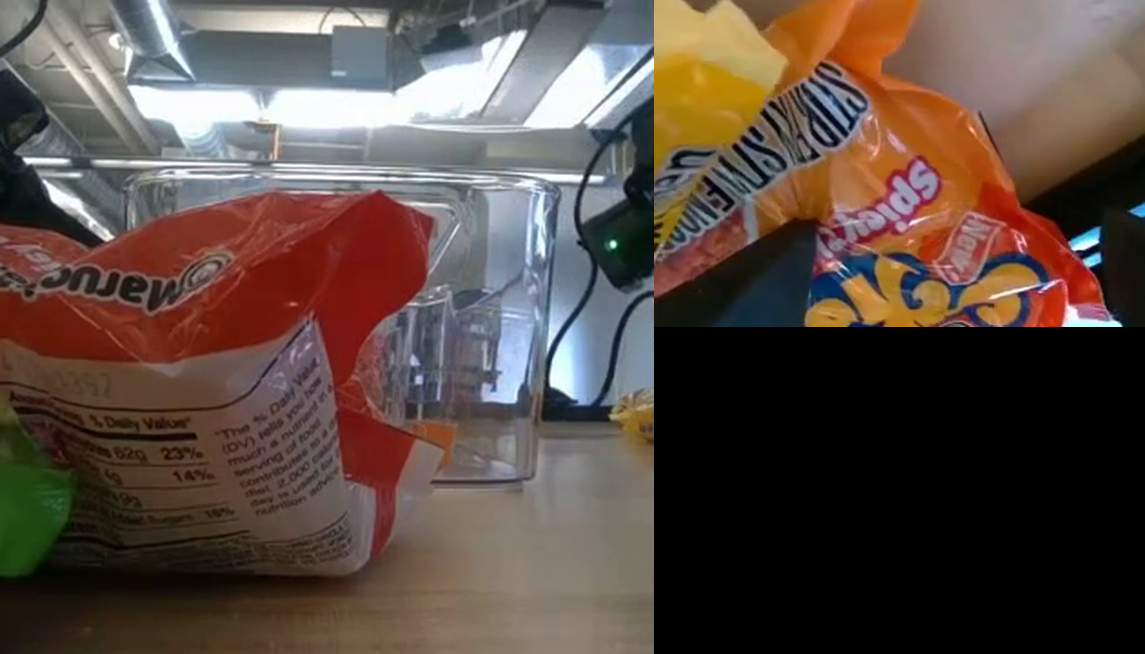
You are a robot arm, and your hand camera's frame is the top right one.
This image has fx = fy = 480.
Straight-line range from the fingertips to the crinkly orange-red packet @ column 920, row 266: 1 cm.
